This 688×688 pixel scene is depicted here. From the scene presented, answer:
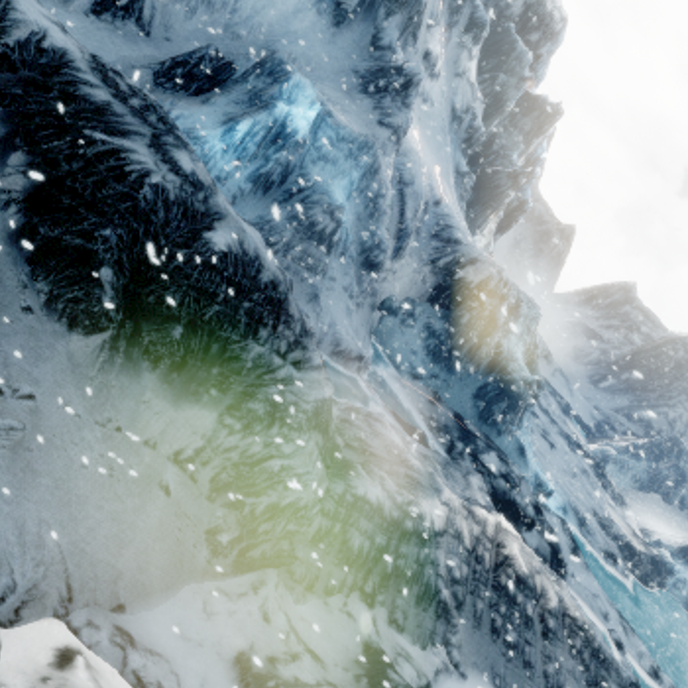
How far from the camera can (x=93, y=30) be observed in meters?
18.4

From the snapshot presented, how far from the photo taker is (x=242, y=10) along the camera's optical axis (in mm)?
22543

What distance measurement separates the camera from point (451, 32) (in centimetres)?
3408

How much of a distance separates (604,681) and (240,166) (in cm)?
1634

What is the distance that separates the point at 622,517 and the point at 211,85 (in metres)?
38.2

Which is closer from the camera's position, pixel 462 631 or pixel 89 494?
pixel 89 494

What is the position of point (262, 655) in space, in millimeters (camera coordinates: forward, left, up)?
(8146, 991, -3992)

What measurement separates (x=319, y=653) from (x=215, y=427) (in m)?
3.58

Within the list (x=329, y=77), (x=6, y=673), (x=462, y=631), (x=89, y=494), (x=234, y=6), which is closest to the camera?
(x=6, y=673)

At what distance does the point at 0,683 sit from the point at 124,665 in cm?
142

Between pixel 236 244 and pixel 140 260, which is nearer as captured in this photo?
pixel 140 260

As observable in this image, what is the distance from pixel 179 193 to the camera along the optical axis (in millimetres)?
10244

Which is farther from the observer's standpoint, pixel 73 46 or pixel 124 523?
pixel 73 46

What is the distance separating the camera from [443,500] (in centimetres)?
1373

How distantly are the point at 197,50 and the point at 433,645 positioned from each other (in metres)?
16.5

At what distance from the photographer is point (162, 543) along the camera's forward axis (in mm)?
8132

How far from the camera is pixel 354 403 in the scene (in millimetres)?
17582

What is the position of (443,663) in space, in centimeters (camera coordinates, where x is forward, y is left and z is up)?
(1135, -188, -598)

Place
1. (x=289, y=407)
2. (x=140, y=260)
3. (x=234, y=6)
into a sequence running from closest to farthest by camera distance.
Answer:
1. (x=140, y=260)
2. (x=289, y=407)
3. (x=234, y=6)

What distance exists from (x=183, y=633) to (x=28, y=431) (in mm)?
2899

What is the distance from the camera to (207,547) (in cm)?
867

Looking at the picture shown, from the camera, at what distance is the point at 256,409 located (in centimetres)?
1013

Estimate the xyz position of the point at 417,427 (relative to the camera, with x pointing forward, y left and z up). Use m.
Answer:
(20.76, -2.55, -2.81)
